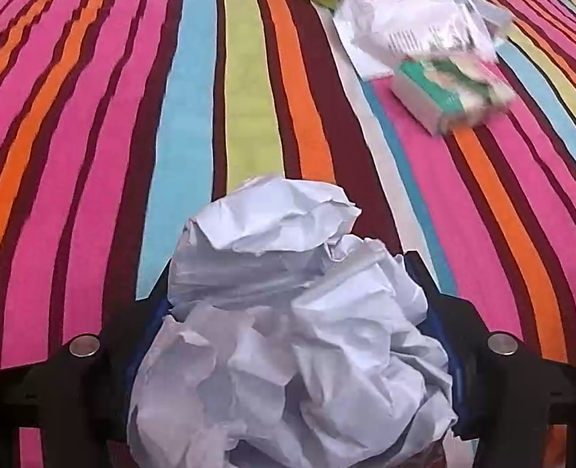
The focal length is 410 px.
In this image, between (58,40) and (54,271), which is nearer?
(54,271)

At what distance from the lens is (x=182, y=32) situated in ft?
0.941

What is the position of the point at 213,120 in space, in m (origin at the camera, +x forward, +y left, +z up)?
(0.228, 0.043, 0.064)

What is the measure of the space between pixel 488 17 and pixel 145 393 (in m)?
0.360

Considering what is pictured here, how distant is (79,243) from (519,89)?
32.3cm

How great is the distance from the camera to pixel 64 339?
0.153 m

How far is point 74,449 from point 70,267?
0.444ft

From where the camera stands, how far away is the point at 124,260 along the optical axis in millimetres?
175

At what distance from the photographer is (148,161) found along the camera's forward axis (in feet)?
0.680

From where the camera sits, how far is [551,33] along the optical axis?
364 millimetres

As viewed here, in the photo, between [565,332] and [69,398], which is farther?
[565,332]

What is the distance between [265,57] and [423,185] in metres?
0.146

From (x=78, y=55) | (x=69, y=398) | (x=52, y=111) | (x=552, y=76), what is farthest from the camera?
(x=552, y=76)

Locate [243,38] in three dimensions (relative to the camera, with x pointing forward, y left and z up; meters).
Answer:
(0.285, 0.034, 0.146)

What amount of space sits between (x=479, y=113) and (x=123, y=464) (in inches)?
10.45

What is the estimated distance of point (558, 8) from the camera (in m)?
0.432

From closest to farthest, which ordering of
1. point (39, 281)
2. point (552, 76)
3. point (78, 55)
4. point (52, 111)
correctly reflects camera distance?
1. point (39, 281)
2. point (52, 111)
3. point (78, 55)
4. point (552, 76)

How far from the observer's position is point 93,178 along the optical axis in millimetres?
198

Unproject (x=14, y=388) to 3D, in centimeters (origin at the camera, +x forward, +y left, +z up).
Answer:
(6.8, 5.6, -3.4)

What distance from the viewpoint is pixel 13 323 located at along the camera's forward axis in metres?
0.153

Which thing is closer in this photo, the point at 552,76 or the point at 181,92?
the point at 181,92

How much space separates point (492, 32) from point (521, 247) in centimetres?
20.7

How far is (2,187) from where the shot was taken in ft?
0.621
